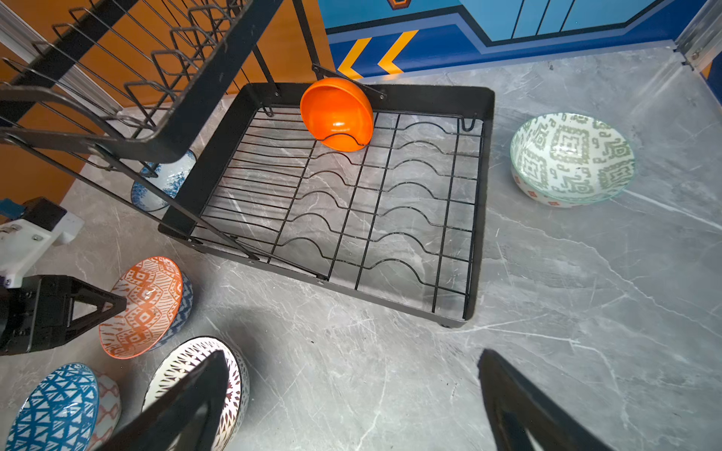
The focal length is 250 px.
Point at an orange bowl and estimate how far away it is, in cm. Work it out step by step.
Pixel: (337, 115)
Edges: (336, 77), (336, 150)
Span in pixels = 150 - 77 = 73 px
True span: about 10.9 cm
Depth = focal length * true span / span in pixels = 250 * 10.9 / 73 = 37.3 cm
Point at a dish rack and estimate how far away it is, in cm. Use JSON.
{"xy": [364, 223], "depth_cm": 35.9}
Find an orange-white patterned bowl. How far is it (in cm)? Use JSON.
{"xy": [151, 284], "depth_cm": 36.4}
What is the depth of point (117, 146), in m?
0.14
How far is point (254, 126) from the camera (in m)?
0.50
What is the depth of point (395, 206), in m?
0.36
